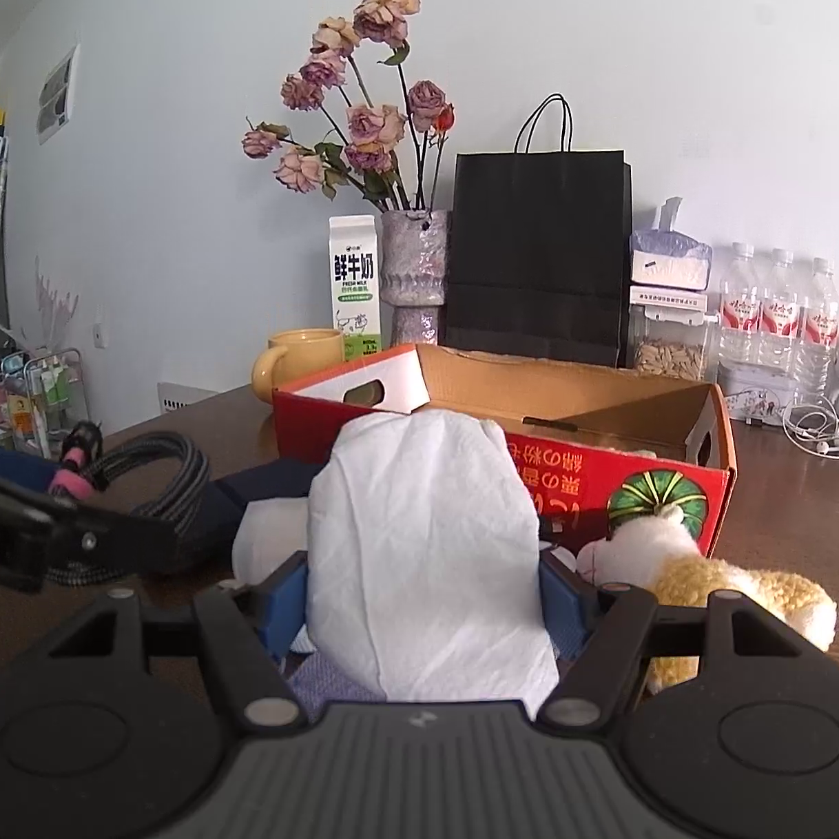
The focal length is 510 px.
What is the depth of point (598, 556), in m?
0.245
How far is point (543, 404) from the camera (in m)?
0.518
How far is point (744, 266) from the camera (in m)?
0.586
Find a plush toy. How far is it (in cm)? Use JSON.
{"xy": [655, 554], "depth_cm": 21.4}
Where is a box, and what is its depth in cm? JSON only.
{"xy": [353, 237], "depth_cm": 71.5}
